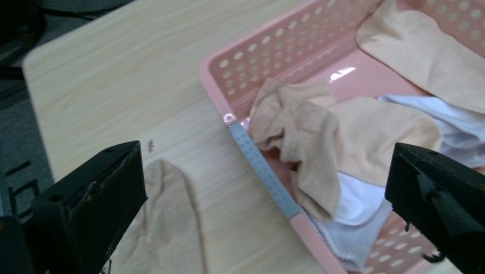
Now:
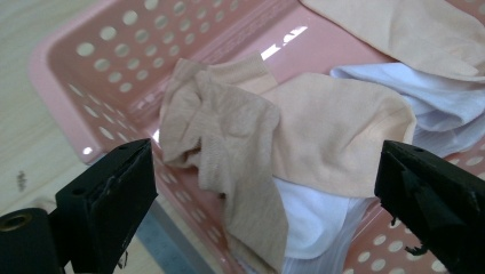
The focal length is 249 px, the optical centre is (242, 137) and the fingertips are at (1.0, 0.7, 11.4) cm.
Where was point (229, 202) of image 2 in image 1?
[302, 169]
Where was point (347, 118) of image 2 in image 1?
[388, 129]
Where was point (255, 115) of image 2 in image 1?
[321, 120]
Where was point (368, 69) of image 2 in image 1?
[409, 98]
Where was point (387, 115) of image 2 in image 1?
[420, 132]
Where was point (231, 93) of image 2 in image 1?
[303, 104]
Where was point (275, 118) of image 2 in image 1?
[335, 123]
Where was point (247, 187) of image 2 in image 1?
[313, 163]
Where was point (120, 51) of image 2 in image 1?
[239, 68]
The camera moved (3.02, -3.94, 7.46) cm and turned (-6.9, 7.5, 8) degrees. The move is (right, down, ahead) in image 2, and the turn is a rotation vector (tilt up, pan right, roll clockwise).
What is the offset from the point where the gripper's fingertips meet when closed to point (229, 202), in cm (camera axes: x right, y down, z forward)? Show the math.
In image 1: (302, 169)
Lens distortion: small
With the camera's turn undone = (302, 169) rotated by (6.9, -7.5, -8) degrees = (270, 132)
Shift in y = 132 - 202 = -70 px
Pixels from centre = 132 - 137 = -5 px
Depth = (focal length * move down - pixels from centre * move ahead) / shift = (249 * (-3.94) - (-5) * 7.46) / (-70) = (-981.06 - (-37.3)) / (-70) = -943.76 / (-70) = 13.5 cm
Right of the camera = (x - centre x) * depth / focal length = (229 - 242) * 13.5 / 249 = -0.7 cm
Down from the camera = (y - centre y) * depth / focal length = (202 - 137) * 13.5 / 249 = 3.5 cm
From the fingertips = (right, down, depth) - fingertips = (-0.7, 3.5, 13.5) - (1.0, 0.7, 11.4) = (-1.7, 2.8, 2.1) cm
Would the fingertips close on that exact spot? no
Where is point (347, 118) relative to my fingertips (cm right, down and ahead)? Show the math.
In image 1: (388, 129)
Lens distortion: small
With the camera's turn undone = (388, 129) rotated by (6.9, -7.5, -8) degrees = (345, 83)
Shift in y = 83 - 118 = -35 px
Pixels from centre = 83 - 137 = -54 px
Depth = (focal length * move down - pixels from centre * move ahead) / shift = (249 * (-3.94) - (-54) * 7.46) / (-35) = (-981.06 - (-402.84)) / (-35) = -578.22 / (-35) = 16.5 cm
Right of the camera = (x - centre x) * depth / focal length = (347 - 242) * 16.5 / 249 = 7.0 cm
Down from the camera = (y - centre y) * depth / focal length = (118 - 137) * 16.5 / 249 = -1.3 cm
From the fingertips = (right, down, depth) - fingertips = (7.0, -1.3, 16.5) - (1.0, 0.7, 11.4) = (6.0, -2.0, 5.1) cm
Would the fingertips close on that exact spot? no
